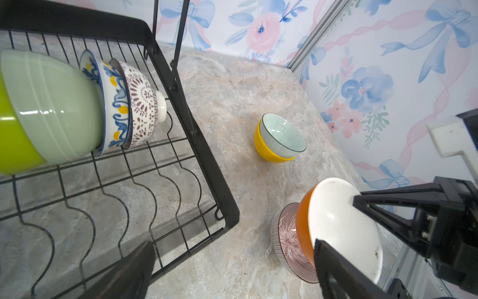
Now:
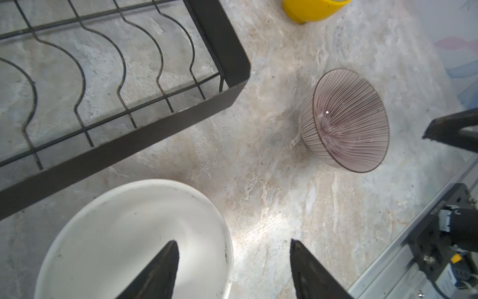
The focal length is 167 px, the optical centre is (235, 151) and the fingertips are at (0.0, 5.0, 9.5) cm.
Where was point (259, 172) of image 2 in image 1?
[243, 282]
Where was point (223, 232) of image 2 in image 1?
out of view
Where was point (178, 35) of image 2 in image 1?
[189, 174]
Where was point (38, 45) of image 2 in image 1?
[96, 190]
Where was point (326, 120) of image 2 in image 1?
[289, 233]
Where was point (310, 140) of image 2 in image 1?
[277, 253]
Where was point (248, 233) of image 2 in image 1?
out of view
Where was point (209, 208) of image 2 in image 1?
out of view
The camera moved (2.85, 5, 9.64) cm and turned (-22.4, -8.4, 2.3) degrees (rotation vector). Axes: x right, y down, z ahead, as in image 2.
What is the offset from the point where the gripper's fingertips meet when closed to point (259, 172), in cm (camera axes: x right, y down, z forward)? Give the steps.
In image 1: (243, 282)
Lens distortion: small, but non-square pixels can throw off triangulation
Depth: about 20.1 cm
Right of the camera: about 2.9 cm
Down from the camera: about 2.3 cm
From the fingertips = (right, down, depth) - fingertips = (2.9, 2.3, 20.1) - (0.0, 5.0, 9.5) = (2.9, -2.7, 10.6) cm
Between the fingers? no
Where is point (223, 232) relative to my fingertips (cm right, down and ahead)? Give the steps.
In image 1: out of view, so can't triangulate
Depth: about 13.2 cm
Right of the camera: about -1.0 cm
Down from the camera: about 5.9 cm
From the fingertips = (right, down, depth) - fingertips = (-1.0, 5.9, 13.2) - (0.0, 5.0, 9.5) = (-1.0, 0.9, 3.7) cm
Between the fingers? no
